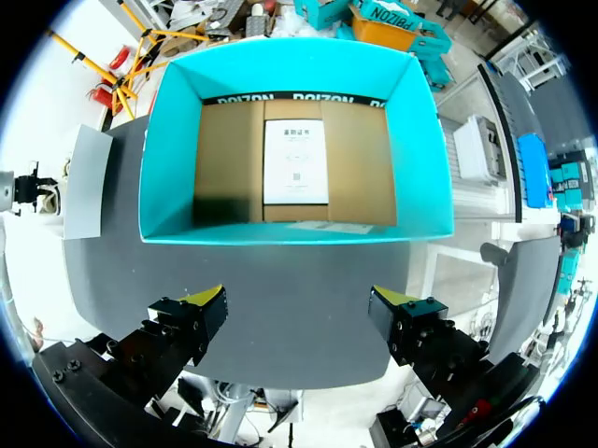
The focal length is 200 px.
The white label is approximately 11.4 cm in width.
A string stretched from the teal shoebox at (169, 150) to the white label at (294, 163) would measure 22.0 cm.
